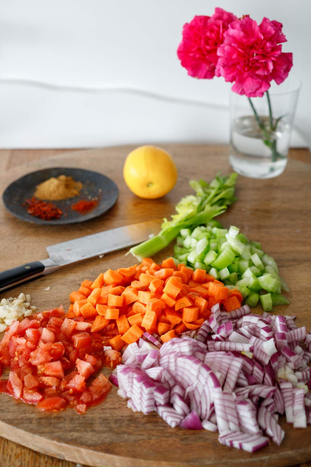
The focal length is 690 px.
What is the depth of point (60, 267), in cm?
68.6
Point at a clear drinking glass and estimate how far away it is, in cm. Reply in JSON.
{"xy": [263, 130], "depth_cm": 80.1}
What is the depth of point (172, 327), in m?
0.615
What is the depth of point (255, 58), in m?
0.687
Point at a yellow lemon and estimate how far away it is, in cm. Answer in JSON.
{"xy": [149, 172], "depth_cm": 75.8}
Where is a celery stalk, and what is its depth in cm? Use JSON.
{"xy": [191, 213], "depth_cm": 72.4}
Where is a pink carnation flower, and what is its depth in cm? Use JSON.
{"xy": [253, 56], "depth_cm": 68.9}
